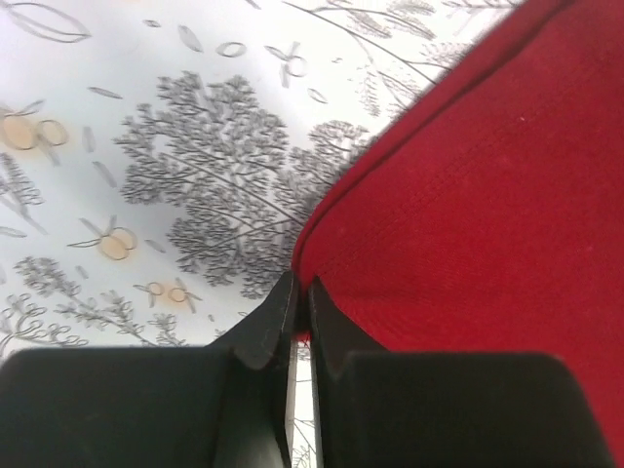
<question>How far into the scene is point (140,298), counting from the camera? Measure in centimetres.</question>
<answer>approx. 15.4cm</answer>
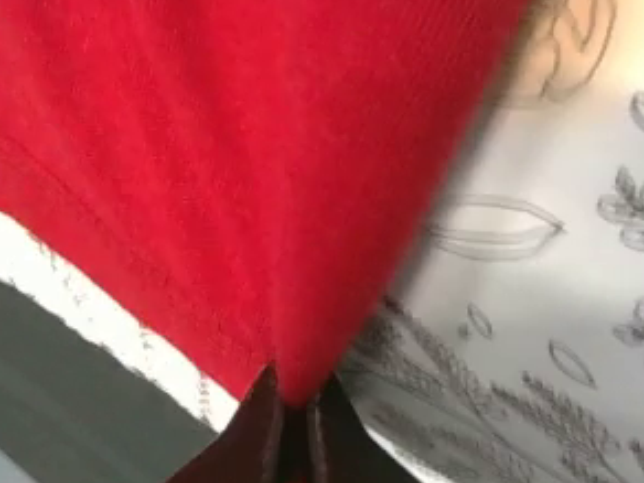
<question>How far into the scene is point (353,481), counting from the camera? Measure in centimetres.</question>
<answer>approx. 9.2cm</answer>
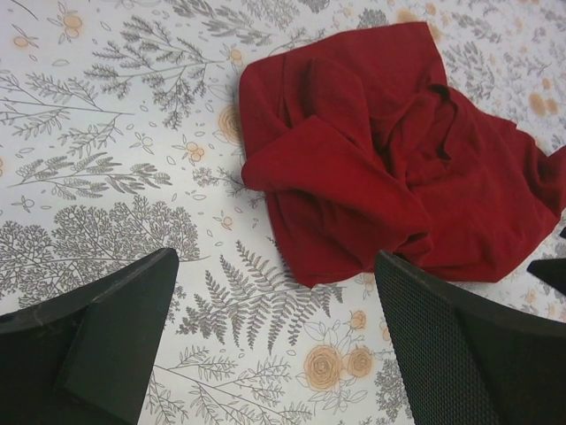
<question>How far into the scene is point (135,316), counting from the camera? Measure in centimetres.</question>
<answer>approx. 10.9cm</answer>
